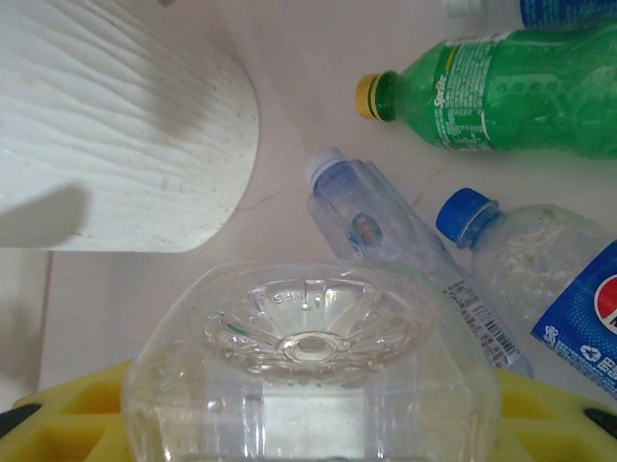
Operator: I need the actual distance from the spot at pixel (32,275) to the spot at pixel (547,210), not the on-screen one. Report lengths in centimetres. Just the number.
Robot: 73
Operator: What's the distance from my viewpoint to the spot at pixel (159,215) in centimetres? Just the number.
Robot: 30
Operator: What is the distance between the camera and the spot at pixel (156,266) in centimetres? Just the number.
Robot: 43
